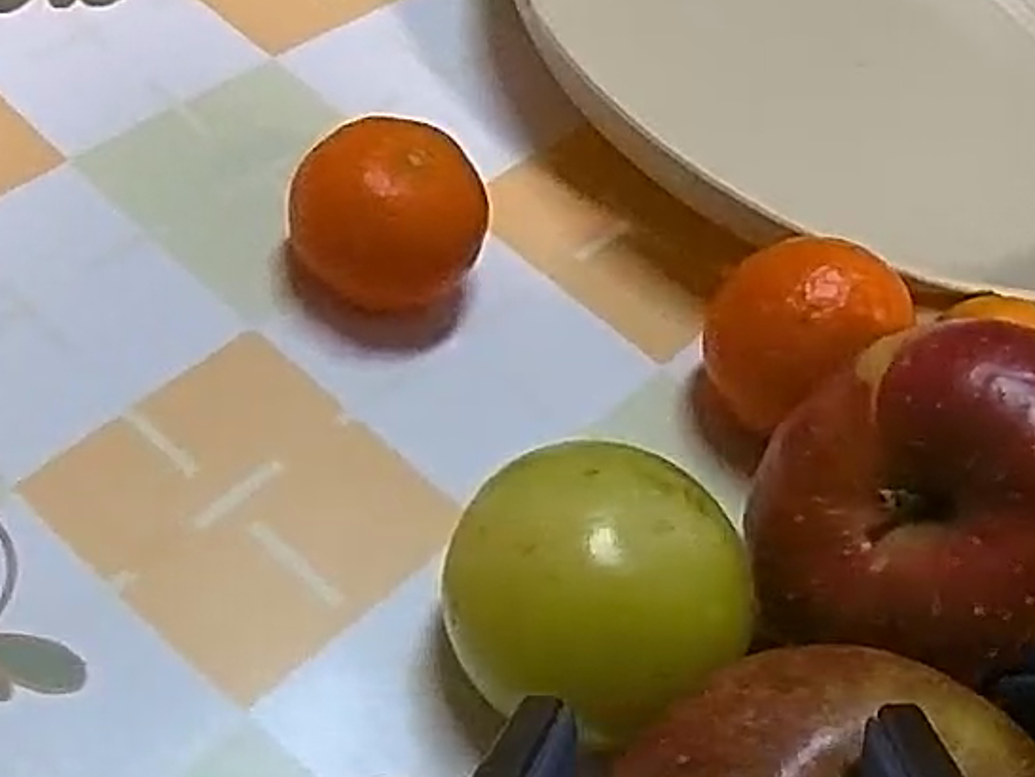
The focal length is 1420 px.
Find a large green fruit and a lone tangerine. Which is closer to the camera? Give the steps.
Large green fruit: pixel (596, 590), depth ~ 19.8 cm
Lone tangerine: pixel (387, 215), depth ~ 24.6 cm
Comparison: 19.8 < 24.6
Closer to the camera: large green fruit
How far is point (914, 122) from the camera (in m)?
0.354
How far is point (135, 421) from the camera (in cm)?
23.0
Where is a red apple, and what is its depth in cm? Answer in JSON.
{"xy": [937, 505], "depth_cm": 21.6}
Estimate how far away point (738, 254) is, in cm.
30.7
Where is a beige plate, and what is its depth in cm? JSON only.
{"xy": [852, 50], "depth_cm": 36.4}
